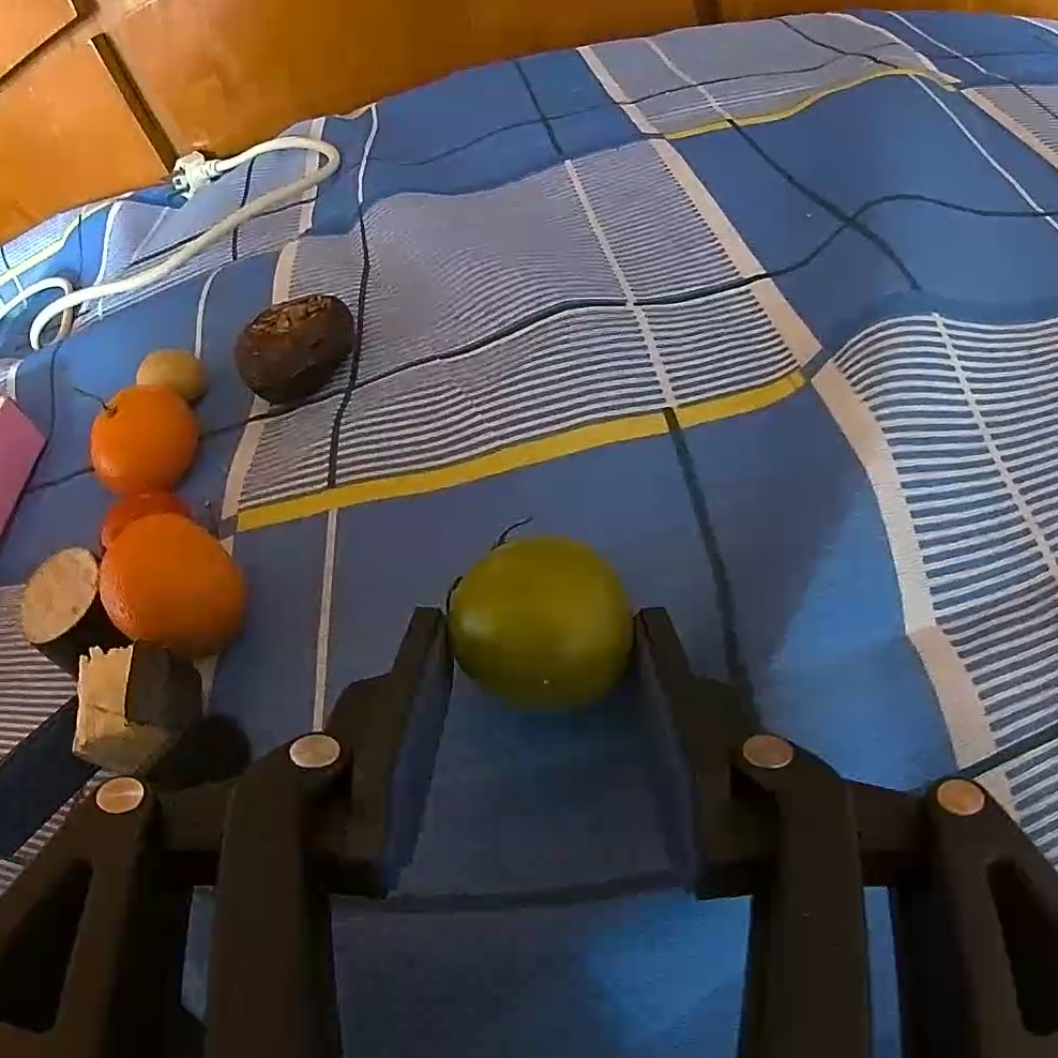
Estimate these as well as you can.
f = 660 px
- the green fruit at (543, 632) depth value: 10.7 centimetres.
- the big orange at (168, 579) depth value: 13.6 centimetres.
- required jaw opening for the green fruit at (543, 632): 3.2 centimetres.
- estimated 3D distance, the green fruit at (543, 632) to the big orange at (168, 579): 9.2 centimetres.
